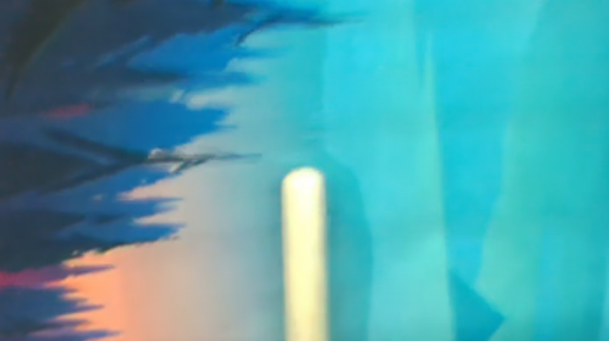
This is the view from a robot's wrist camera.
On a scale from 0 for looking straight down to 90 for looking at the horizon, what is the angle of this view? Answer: 2°
